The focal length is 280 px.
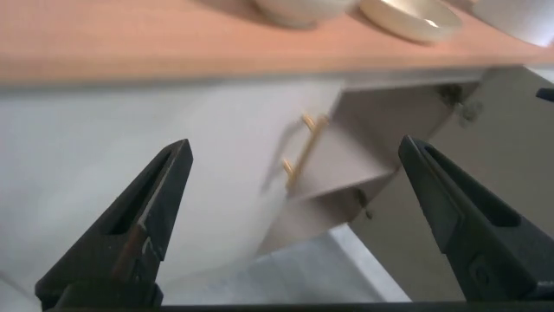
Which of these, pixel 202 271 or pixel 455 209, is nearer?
pixel 455 209

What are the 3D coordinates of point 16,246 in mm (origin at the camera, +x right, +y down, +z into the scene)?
(-262, 89, 275)

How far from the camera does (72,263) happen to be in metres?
0.065

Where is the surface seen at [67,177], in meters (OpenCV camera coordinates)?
(-0.180, 0.016, 0.235)

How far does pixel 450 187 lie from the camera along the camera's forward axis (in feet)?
0.301

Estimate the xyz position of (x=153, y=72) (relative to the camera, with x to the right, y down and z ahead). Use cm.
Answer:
(-8.2, -5.7, 18.4)

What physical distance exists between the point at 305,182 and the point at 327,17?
430 mm

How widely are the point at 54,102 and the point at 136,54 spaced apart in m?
0.065

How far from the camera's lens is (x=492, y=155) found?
55.6cm

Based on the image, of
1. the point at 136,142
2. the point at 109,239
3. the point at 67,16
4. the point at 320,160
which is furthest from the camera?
the point at 320,160

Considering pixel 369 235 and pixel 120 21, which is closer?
pixel 120 21

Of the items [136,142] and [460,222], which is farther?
[136,142]

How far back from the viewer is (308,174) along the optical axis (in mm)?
664

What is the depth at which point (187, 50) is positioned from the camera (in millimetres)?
191

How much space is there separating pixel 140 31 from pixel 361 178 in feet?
2.023

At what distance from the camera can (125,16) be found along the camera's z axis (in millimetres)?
198

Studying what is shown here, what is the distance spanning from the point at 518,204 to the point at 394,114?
32.5 centimetres

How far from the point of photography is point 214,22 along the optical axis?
0.766 feet

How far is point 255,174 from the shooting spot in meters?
0.390

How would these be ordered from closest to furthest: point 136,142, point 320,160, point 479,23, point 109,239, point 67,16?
point 109,239 → point 67,16 → point 136,142 → point 479,23 → point 320,160

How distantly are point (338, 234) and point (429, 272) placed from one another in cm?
35.9

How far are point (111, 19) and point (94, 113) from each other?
67mm

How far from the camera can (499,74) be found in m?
0.519
